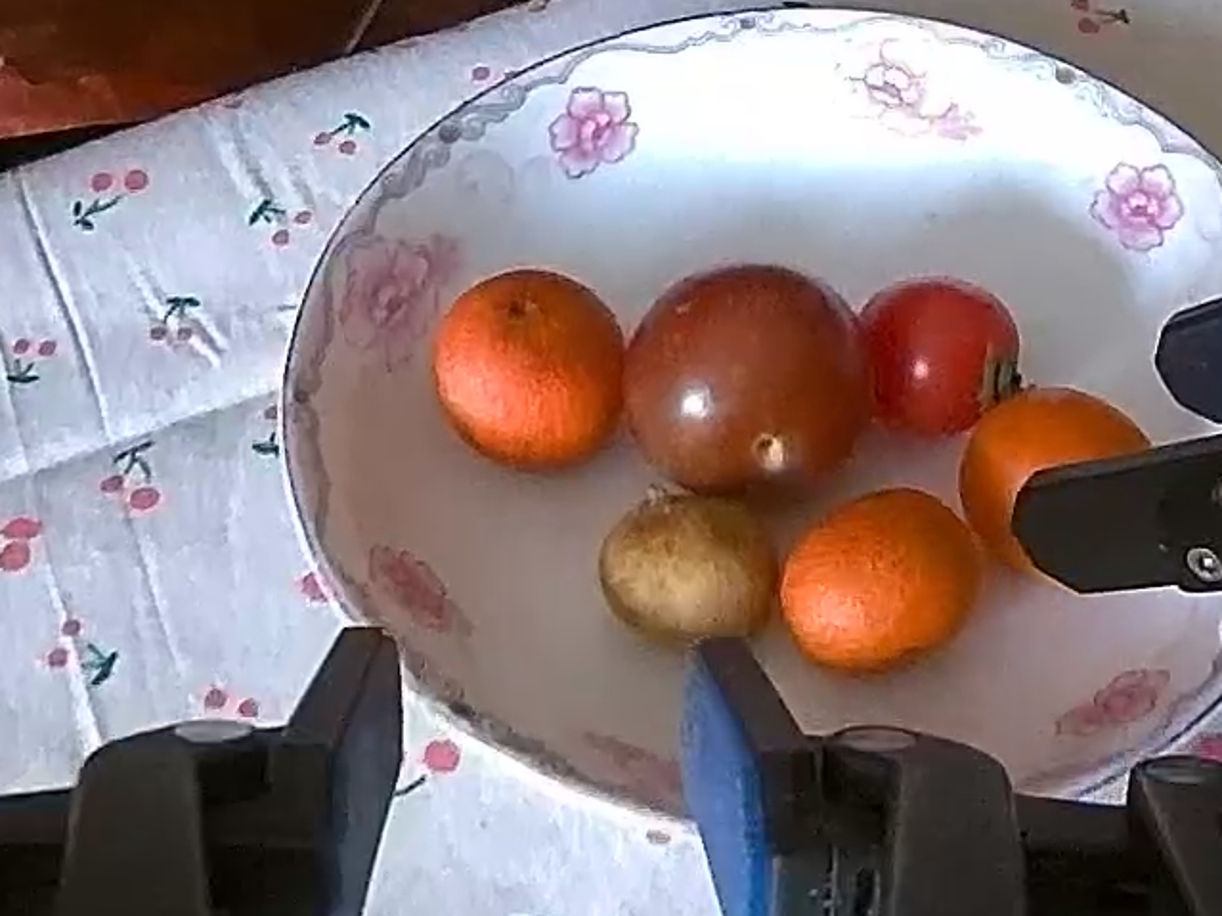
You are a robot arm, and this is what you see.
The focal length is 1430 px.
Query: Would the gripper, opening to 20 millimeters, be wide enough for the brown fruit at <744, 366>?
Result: no
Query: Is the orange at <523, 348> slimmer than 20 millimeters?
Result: no
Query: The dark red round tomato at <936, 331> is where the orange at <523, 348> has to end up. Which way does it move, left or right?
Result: right
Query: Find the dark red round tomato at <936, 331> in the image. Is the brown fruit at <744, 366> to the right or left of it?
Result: left
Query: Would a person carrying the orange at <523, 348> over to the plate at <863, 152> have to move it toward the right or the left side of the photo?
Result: right
